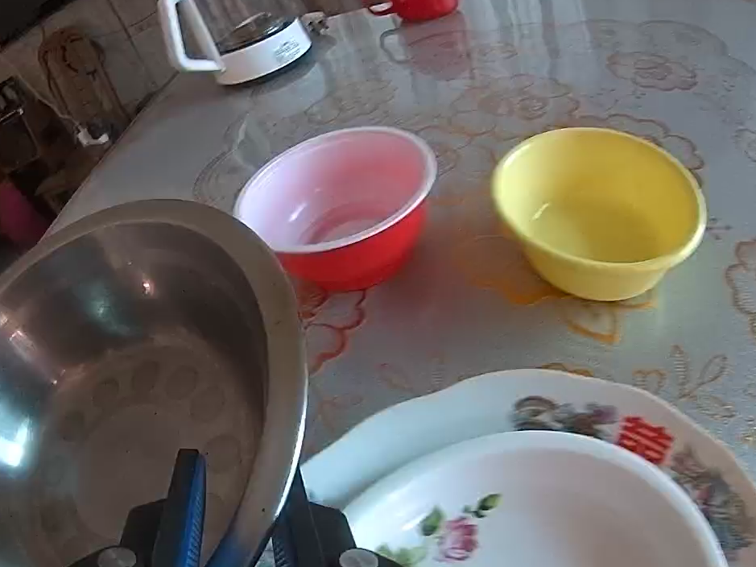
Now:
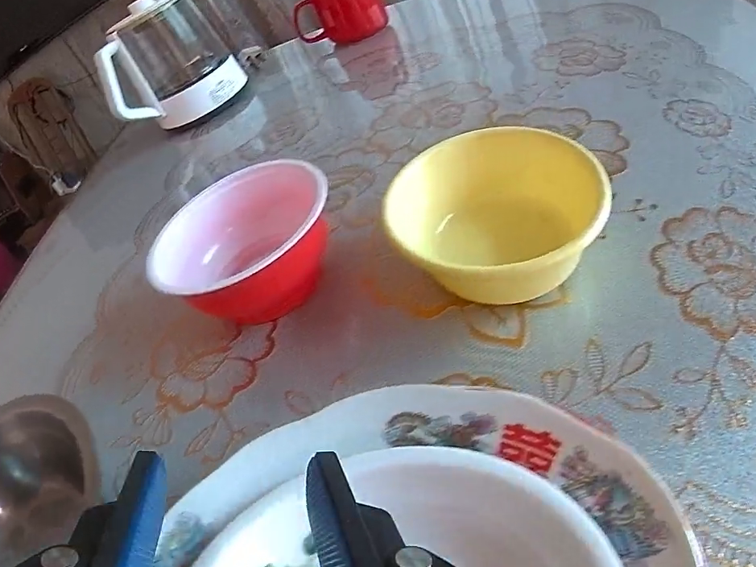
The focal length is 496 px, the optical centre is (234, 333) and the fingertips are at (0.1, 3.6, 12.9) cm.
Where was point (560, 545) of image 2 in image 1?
[672, 533]
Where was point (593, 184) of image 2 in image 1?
[687, 197]
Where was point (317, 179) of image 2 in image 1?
[422, 150]
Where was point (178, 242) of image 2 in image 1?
[263, 197]
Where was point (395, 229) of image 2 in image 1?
[506, 212]
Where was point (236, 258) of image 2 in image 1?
[320, 219]
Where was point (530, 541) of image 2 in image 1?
[645, 528]
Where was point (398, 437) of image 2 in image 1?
[525, 420]
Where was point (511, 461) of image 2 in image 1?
[631, 452]
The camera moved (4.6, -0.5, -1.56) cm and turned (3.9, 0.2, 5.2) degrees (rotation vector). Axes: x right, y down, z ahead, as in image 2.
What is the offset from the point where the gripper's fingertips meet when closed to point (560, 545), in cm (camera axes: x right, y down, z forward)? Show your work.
In image 1: (672, 533)
Lens distortion: too large to triangulate
Depth by eye ≈ 11.0 cm
Right of the camera ≈ 9.4 cm
Down from the camera ≈ 6.1 cm
From the fingertips = (right, down, depth) - fingertips = (9.4, 6.1, 11.0) - (0.1, 3.6, 12.9) = (9.3, 2.5, -1.9) cm
If I closed now, would that point be between the fingertips? no
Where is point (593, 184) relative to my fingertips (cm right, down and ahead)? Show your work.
In image 1: (687, 197)
Lens distortion: too large to triangulate
Depth by eye ≈ 17.9 cm
Right of the camera ≈ 16.8 cm
Down from the camera ≈ -7.0 cm
From the fingertips = (right, down, depth) - fingertips = (16.8, -7.0, 17.9) - (0.1, 3.6, 12.9) = (16.7, -10.6, 5.0) cm
If I closed now, would that point be between the fingertips? no
